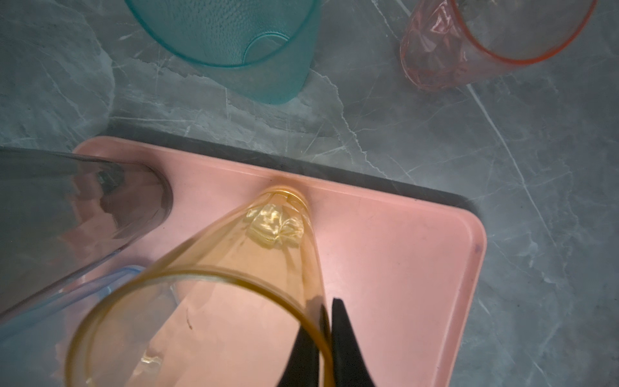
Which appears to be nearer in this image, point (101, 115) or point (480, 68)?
point (480, 68)

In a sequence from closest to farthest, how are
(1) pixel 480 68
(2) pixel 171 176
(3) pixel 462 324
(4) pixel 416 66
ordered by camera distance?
(1) pixel 480 68
(4) pixel 416 66
(2) pixel 171 176
(3) pixel 462 324

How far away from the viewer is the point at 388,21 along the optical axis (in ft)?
0.640

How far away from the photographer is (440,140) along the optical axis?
211 mm

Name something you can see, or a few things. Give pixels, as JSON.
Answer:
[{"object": "orange glass", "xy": [234, 268]}, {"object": "grey glass", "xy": [84, 201]}, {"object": "teal glass", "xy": [234, 44]}]

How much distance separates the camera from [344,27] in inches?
7.62

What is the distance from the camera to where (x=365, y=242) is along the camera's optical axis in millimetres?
216

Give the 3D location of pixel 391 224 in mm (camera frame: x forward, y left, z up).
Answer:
(215, -67, -34)

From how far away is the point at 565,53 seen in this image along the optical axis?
0.208 m

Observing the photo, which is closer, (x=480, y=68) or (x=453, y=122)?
(x=480, y=68)

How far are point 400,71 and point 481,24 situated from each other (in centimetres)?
8.5

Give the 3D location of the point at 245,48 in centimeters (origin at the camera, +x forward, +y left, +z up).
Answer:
(18.7, 6.7, 11.1)

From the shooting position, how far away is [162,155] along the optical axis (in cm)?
19.4

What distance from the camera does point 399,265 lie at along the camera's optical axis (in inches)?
8.69

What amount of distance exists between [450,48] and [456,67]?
0.052 ft

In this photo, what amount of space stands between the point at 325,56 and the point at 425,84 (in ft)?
0.298

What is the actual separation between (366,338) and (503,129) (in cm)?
24.0

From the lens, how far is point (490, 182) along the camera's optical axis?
8.60 inches
